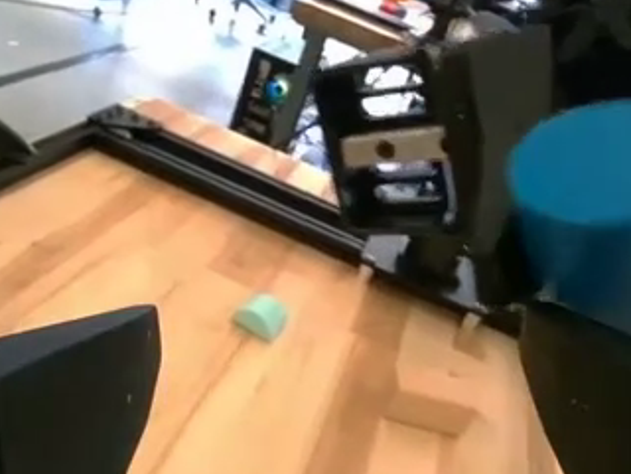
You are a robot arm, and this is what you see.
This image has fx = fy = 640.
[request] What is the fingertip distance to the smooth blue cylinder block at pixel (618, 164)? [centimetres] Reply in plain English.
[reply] The gap between the jaw tips and the smooth blue cylinder block at pixel (618, 164) is about 5.1 cm.
